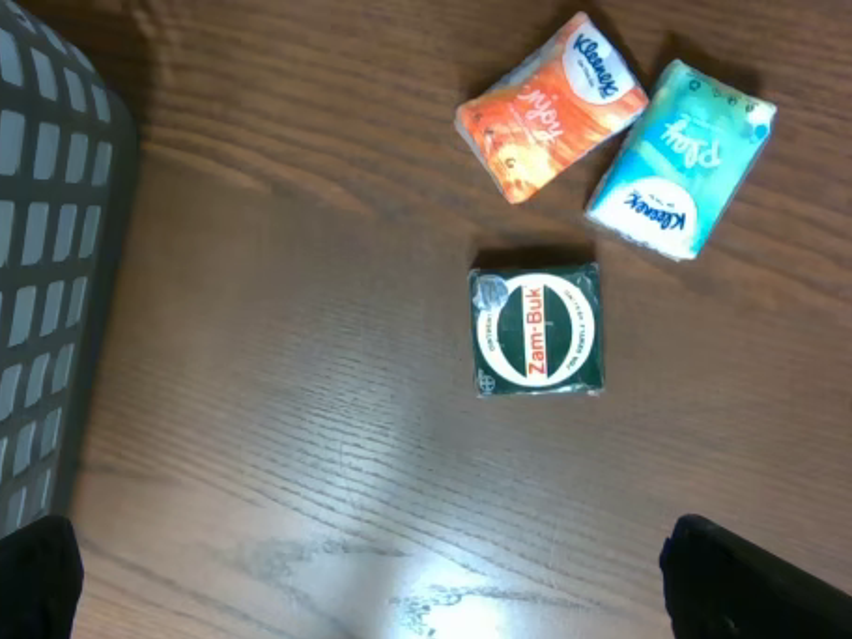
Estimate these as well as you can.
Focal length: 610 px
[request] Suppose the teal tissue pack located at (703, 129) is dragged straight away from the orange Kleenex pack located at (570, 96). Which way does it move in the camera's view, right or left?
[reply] right
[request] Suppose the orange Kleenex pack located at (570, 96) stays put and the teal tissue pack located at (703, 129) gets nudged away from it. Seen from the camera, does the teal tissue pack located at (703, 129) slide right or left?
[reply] right
